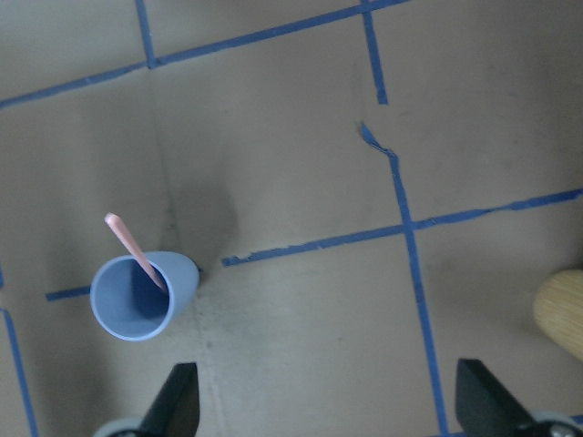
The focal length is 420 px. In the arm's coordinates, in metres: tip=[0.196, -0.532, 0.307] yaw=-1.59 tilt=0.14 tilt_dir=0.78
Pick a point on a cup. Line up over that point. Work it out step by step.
Cup: at (132, 309)
Spot straight below the gripper: (334, 272)
Error right in the picture: about -0.208 m
Error up in the picture: about -0.030 m
Picture right, in the arm's axes = (cos(yaw), sin(yaw)) = (cos(-1.59), sin(-1.59)) = (-0.019, -1.000)
Picture up, in the arm's axes = (-sin(yaw), cos(yaw)) = (1.000, -0.019)
Move = error right * picture right + error up * picture up = -0.208 * (-0.019, -1.000) + (-0.030) * (1.000, -0.019) = (-0.026, 0.209) m
New position = tip + move = (0.196, -0.532) + (-0.026, 0.209) = (0.170, -0.323) m
Length of the move = sqrt((-0.026)^2 + 0.209^2) = 0.211 m
Lined up to begin with (within 0.02 m)? 0.211 >= 0.02, so no
